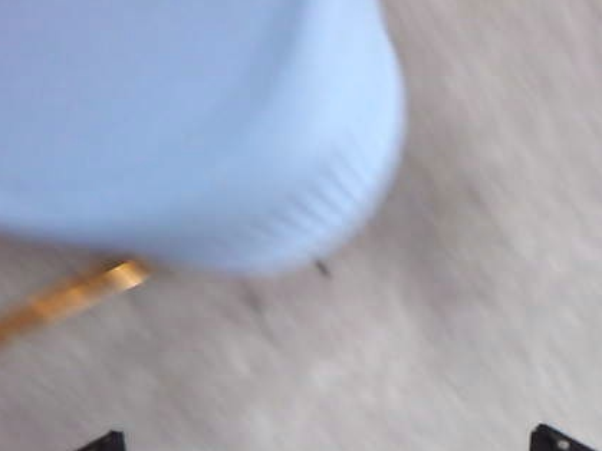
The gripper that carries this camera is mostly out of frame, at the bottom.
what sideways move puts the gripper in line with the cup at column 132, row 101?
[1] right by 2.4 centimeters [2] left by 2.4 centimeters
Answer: 2
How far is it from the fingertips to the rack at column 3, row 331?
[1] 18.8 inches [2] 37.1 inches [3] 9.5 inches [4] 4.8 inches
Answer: 4
